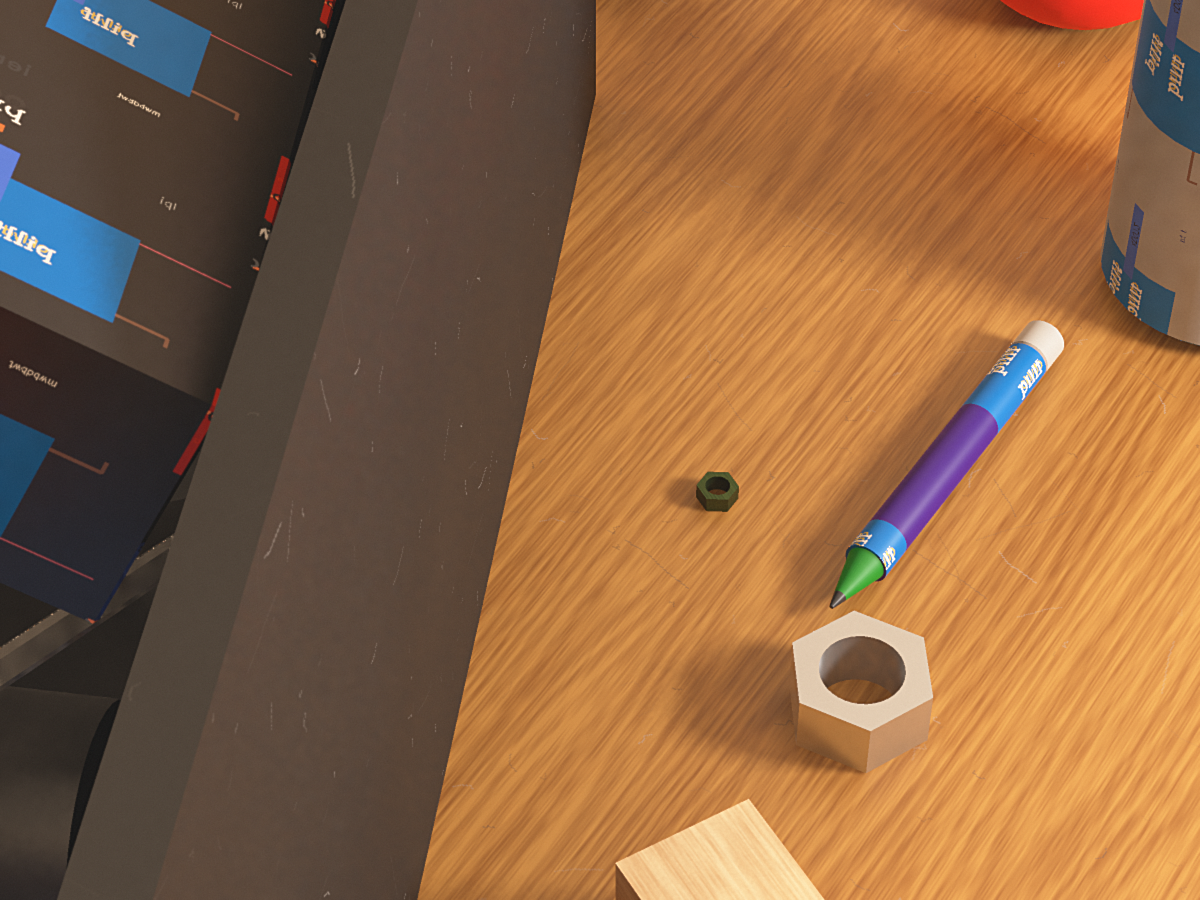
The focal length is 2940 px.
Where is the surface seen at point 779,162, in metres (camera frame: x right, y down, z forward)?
(0.052, -0.084, 0.857)

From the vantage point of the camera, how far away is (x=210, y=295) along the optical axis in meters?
0.526

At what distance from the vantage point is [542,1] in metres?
0.737

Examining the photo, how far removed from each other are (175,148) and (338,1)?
30.4cm

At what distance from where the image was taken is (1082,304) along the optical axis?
2.680 feet

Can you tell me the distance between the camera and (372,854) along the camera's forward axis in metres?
0.611

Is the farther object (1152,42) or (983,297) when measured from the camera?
(983,297)

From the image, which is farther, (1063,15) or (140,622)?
(1063,15)

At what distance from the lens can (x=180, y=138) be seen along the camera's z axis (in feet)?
1.829

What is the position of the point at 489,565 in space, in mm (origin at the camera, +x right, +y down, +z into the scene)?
(-28, 29, 748)

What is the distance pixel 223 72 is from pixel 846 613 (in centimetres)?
24.0

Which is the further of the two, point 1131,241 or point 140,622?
point 1131,241

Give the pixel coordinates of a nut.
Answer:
(865, 660)

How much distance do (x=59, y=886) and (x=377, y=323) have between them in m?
0.157

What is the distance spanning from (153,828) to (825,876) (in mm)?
288

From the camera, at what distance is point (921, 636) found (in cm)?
73.6

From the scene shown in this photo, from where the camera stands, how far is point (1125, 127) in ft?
2.563

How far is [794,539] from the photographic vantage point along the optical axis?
0.758 meters
